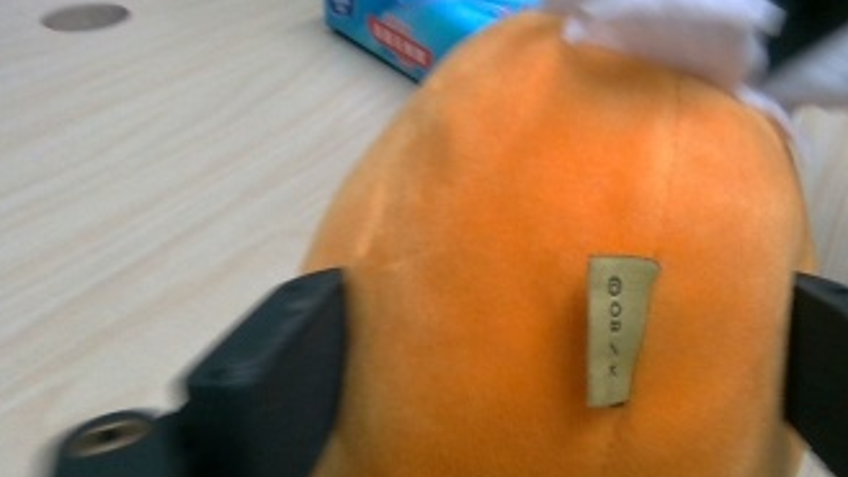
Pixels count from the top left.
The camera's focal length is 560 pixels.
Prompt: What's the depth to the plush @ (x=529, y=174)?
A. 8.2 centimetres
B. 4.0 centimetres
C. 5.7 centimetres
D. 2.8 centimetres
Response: A

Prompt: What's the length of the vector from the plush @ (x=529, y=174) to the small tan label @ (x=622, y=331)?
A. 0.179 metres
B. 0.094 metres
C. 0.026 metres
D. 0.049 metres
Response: C

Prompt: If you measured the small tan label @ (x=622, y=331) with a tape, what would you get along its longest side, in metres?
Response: 0.020 metres

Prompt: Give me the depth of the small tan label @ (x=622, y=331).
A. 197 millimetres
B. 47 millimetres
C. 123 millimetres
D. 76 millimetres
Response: D

